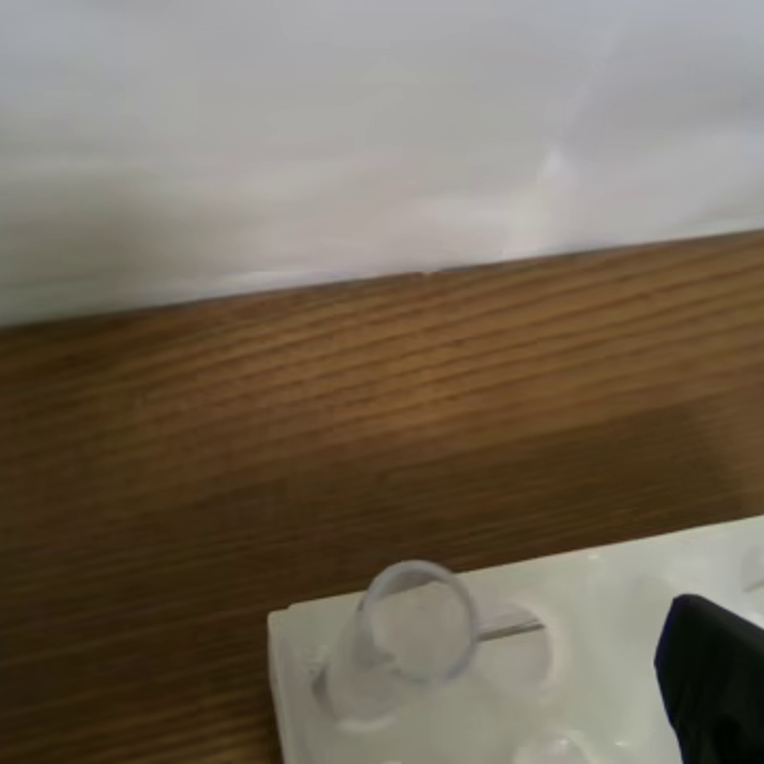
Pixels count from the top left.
### tcp to the test tube at pixel <406, 646> along the approach axis, how far
a) 5 cm
b) 2 cm
b)

### wrist cam: the test tube at pixel <406, 646> above or below the jaws' center line, how far
a) 3 cm down
b) 3 cm up
a)

### Align with the test tube at pixel <406, 646>: left or right?
a) right
b) left
a)

